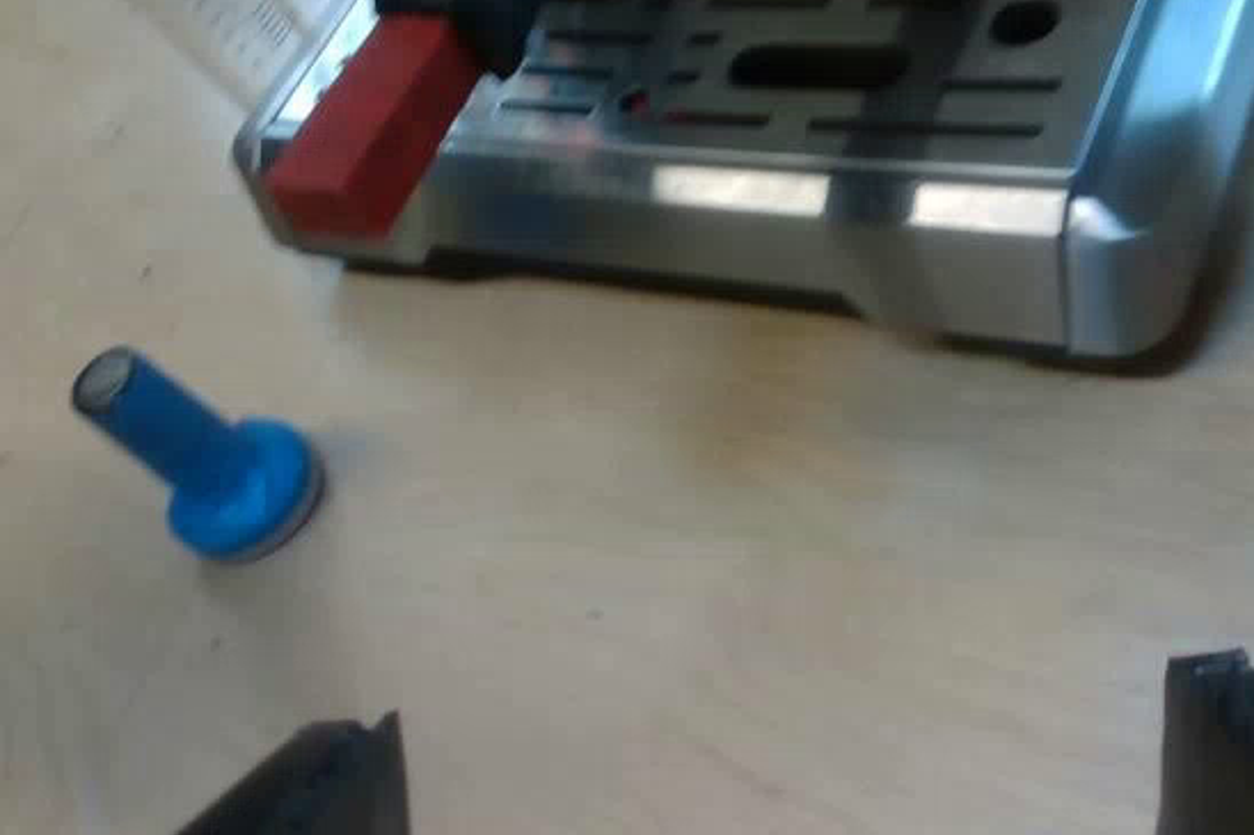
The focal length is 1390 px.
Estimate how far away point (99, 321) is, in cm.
54.9
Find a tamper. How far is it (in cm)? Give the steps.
Pixel: (220, 476)
Opposite edges: (73, 407), (306, 520)
Span in pixels = sqrt((306 - 73)**2 + (520 - 407)**2) = 259 px
Actual span ~ 7.5 cm
Depth = focal length * actual span / span in pixels = 1390 * 7.5 / 259 = 40.3 cm
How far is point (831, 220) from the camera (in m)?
0.369
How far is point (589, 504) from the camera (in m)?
0.414
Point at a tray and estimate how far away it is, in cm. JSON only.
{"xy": [916, 197], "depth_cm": 35.7}
